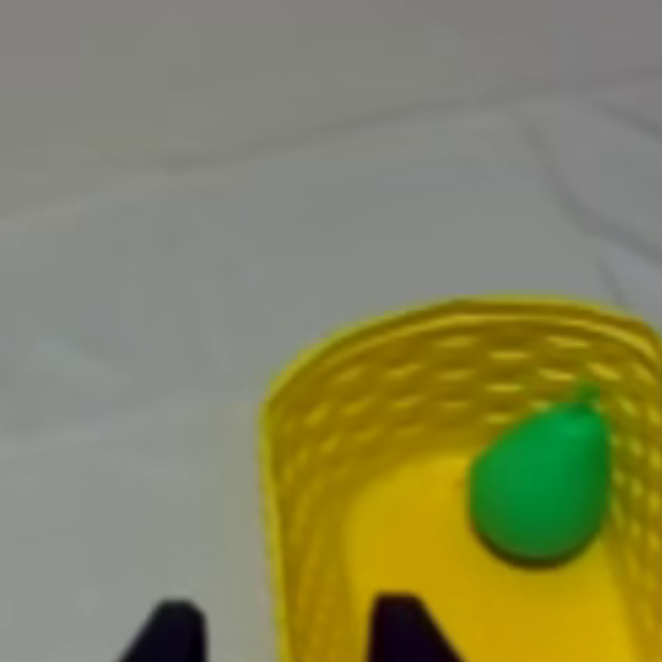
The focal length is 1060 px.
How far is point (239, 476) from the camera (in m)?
0.532
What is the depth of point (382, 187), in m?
0.639
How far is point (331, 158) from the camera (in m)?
0.661
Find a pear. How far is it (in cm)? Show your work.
Position in the image: (541, 485)
Endpoints: (468, 475), (609, 475)
Apparent span = 609 - 468 = 141 px
Real span ≈ 6.3 cm
Distance = focal length * real span / apparent span = 1060 * 6.3 / 141 = 47.4 cm
